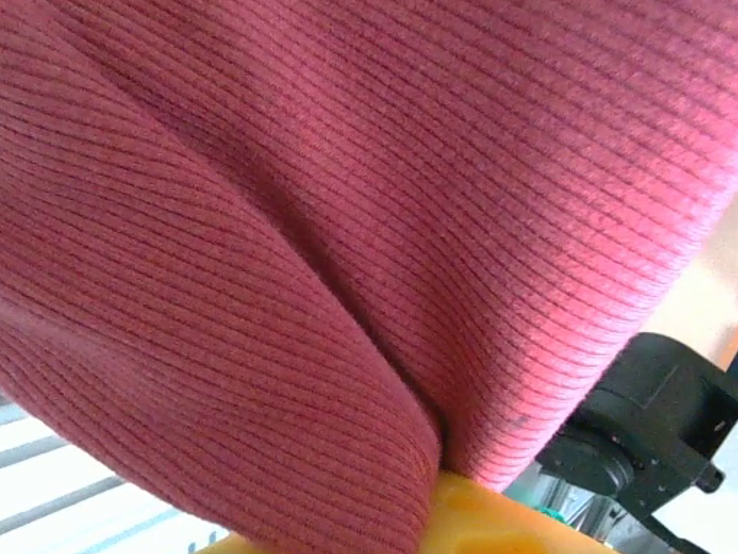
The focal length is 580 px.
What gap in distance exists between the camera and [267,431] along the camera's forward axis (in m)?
0.065

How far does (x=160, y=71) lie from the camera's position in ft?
0.230

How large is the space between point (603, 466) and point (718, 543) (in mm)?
61

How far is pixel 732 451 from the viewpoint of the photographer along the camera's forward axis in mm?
261

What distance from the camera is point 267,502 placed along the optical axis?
0.064 m

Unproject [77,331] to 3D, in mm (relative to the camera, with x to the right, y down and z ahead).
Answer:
(-33, 6, 66)

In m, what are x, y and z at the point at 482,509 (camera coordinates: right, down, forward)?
(0.015, 0.031, 0.074)

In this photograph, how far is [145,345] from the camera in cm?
6.5

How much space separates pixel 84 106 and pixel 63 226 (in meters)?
0.014

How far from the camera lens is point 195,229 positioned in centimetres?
6.7

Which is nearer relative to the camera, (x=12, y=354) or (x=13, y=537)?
(x=12, y=354)

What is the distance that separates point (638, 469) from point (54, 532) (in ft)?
0.833

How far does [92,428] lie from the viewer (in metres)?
0.069

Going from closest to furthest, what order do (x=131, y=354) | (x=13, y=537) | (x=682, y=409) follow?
(x=131, y=354), (x=13, y=537), (x=682, y=409)

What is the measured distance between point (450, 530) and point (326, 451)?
2.0 centimetres

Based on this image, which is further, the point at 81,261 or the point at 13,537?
the point at 13,537

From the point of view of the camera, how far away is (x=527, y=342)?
6.5 cm

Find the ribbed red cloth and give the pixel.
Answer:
(361, 234)
